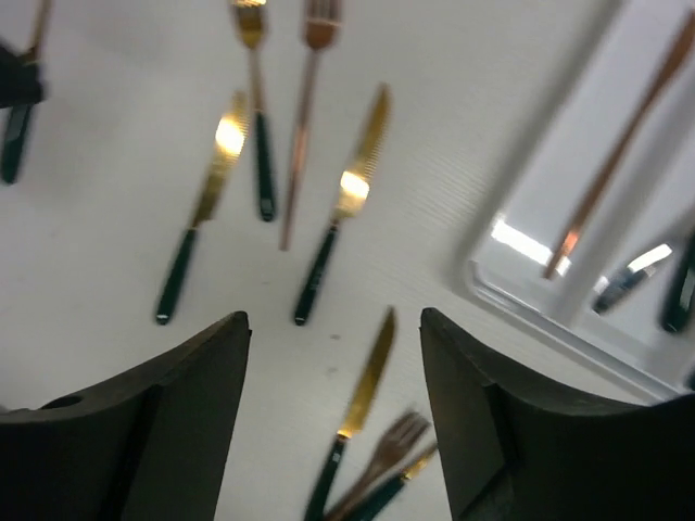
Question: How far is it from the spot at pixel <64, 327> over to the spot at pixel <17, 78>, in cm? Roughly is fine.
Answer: roughly 22 centimeters

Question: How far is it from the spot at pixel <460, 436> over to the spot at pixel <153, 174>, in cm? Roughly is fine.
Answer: roughly 33 centimeters

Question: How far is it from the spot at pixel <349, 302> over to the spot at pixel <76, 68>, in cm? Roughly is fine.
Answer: roughly 29 centimeters

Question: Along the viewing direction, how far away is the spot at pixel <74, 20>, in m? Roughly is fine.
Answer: Estimated at 0.34 meters.

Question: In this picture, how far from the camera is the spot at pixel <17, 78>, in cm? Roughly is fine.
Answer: The spot at pixel <17, 78> sits about 21 centimeters away.

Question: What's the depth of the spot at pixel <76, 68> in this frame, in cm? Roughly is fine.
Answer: 34 centimeters.

